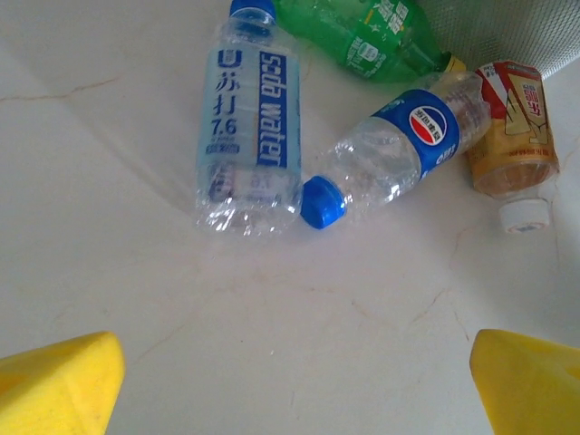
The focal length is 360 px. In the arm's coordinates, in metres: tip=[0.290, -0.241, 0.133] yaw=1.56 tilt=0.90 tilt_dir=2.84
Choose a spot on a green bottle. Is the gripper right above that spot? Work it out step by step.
Green bottle: at (381, 38)
Where the gripper would land: (225, 359)
Error right in the picture ≈ 0.090 m
Error up in the picture ≈ 0.211 m
Picture right, in the arm's axes = (cos(yaw), sin(yaw)) = (cos(1.56), sin(1.56)) = (0.011, 1.000)
Picture up, in the arm's axes = (-sin(yaw), cos(yaw)) = (-1.000, 0.011)
Move = error right × picture right + error up × picture up = 0.090 × (0.011, 1.000) + 0.211 × (-1.000, 0.011) = (-0.210, 0.092) m
New position = tip + move = (0.290, -0.241) + (-0.210, 0.092) = (0.080, -0.149) m
Distance to move = √((-0.210)² + 0.092²) = 0.229 m
Lined up (within 0.02 m)? 0.229 ≥ 0.02, so no
